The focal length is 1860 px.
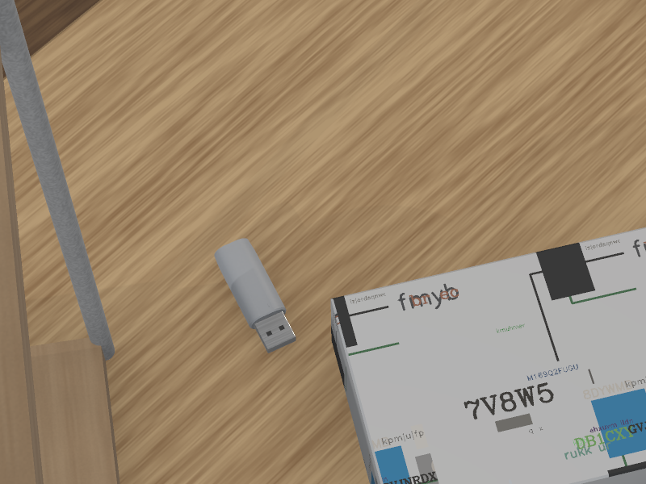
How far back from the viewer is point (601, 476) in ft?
2.126

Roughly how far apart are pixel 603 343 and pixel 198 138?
0.191 meters

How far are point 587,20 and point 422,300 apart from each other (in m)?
0.169

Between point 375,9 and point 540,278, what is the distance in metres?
0.161

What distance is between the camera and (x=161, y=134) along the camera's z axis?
75.6 cm

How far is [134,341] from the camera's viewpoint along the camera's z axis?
0.716m

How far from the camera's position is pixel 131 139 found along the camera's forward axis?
0.755m

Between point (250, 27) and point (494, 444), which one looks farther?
point (250, 27)

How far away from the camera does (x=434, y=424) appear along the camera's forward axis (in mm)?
657

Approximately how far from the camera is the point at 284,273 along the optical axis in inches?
28.66

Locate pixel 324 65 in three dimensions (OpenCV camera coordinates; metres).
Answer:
(0.001, -0.073, 0.770)

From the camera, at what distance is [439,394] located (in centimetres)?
66.2

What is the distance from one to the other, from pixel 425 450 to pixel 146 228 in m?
0.157

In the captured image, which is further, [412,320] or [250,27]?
[250,27]

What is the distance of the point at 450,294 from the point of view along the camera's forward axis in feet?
2.228

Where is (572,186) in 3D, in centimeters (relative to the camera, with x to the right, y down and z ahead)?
(10.0, -2.2, 74.3)

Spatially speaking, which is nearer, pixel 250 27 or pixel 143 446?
pixel 143 446

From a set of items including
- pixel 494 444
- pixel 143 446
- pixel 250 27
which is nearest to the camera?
pixel 494 444

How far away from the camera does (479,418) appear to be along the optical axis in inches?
25.89

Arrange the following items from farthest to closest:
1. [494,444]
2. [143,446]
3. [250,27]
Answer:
[250,27] → [143,446] → [494,444]

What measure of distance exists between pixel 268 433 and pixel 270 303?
50mm

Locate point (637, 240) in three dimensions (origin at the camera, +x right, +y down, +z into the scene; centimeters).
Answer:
(11.7, 0.0, 68.8)

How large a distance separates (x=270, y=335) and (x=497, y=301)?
9.0cm
